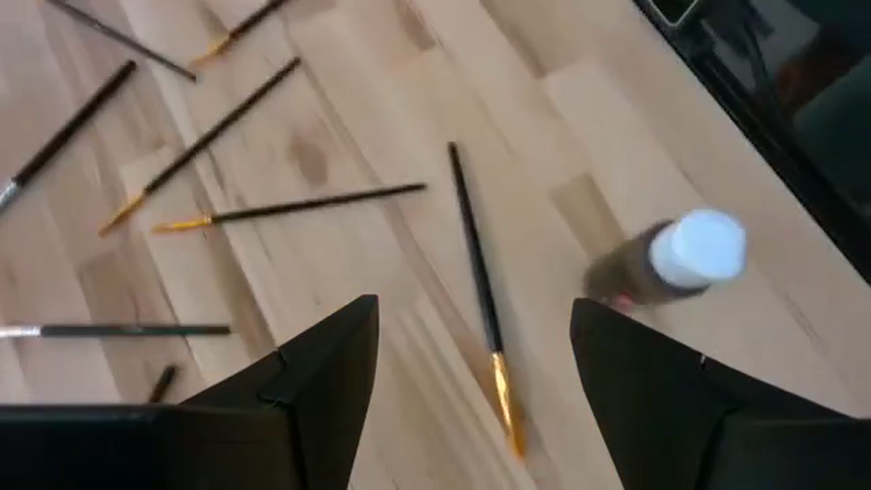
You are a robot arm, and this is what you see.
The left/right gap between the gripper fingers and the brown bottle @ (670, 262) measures 3.0 inches right.
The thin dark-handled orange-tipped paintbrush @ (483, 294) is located 5.5 inches from the end effector's fingertips.
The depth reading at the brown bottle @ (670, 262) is 6.5 inches.
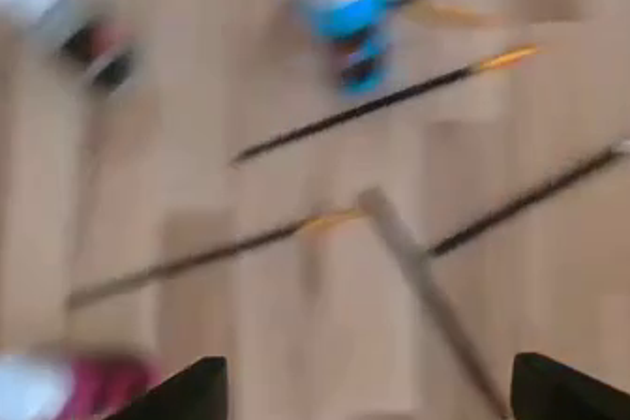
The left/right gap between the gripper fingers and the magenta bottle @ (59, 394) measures 4.6 inches left.
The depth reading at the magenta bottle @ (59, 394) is 9.5 inches.
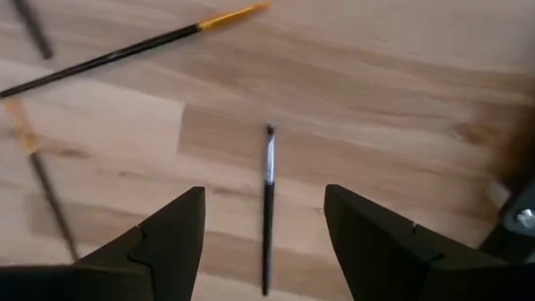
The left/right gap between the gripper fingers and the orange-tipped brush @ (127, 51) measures 2.7 inches left.
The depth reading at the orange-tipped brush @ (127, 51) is 6.4 inches.
